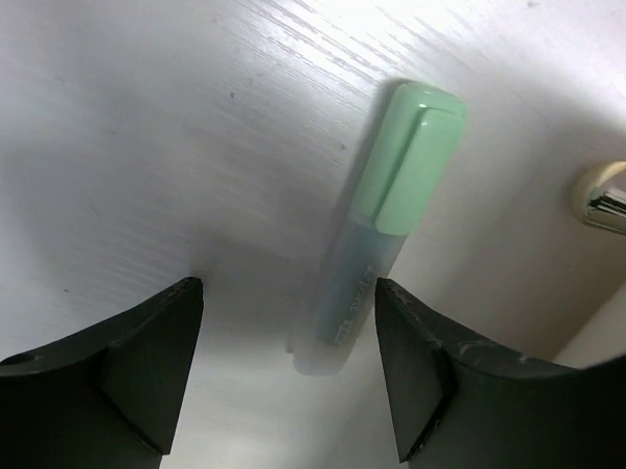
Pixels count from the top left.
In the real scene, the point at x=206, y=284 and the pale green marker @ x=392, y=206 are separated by 7 cm, point to point.
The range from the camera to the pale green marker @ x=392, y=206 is 13 cm.
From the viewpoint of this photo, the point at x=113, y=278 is 14 cm away.
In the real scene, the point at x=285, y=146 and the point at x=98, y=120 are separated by 5 cm, point to point.
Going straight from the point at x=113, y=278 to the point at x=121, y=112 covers 6 cm.
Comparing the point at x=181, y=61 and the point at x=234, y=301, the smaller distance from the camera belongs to the point at x=181, y=61.
